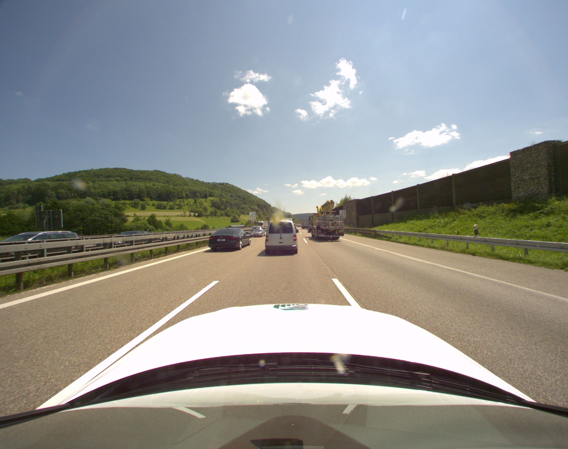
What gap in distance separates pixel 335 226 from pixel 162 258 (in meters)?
14.1

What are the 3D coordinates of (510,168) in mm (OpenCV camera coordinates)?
(15407, -3765, 14745)

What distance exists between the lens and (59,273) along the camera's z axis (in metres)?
6.74

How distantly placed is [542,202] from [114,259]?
22217mm

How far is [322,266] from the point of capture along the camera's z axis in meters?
7.69

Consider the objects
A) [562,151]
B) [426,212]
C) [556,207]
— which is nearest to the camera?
[556,207]

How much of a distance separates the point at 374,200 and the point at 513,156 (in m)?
19.4

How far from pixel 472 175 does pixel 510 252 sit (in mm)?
11933

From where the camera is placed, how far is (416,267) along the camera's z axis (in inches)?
286

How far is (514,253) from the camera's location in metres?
8.50

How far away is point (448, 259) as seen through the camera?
8.76 m

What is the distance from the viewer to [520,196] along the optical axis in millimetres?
13897

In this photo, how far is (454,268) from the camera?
6.89 meters

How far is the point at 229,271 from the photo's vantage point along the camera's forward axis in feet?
23.6

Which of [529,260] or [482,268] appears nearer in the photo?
[482,268]

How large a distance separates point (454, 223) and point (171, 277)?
19.6m

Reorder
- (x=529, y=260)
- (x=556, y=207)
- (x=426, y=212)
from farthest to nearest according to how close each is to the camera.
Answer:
(x=426, y=212) → (x=556, y=207) → (x=529, y=260)

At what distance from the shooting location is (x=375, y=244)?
15857mm

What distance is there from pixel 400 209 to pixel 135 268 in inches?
1140

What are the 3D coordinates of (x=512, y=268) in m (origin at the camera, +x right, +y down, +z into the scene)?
(7.25, 1.43, 6.86)

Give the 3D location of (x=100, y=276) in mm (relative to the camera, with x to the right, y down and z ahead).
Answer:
(-6033, 1682, 6832)
